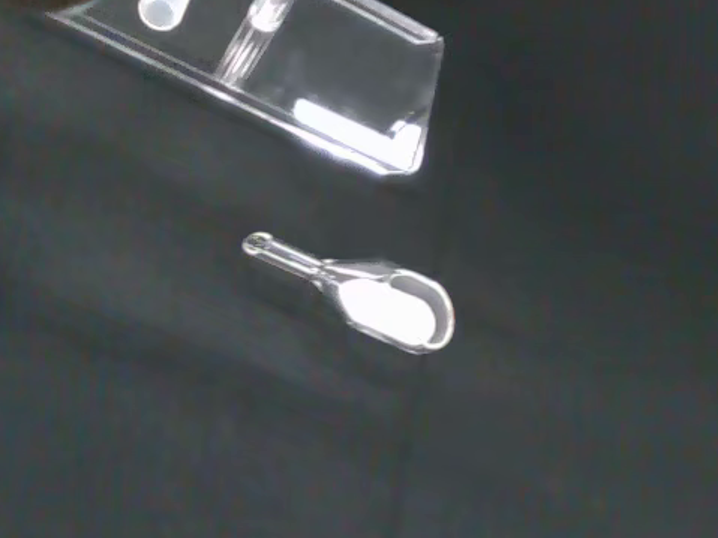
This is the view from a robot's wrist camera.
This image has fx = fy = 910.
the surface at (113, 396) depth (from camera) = 371 mm
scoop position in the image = (370, 295)
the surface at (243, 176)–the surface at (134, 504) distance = 160 mm
